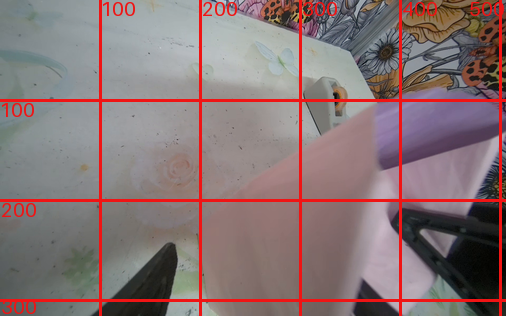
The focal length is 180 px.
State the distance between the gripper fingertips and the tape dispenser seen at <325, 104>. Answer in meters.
0.314 m
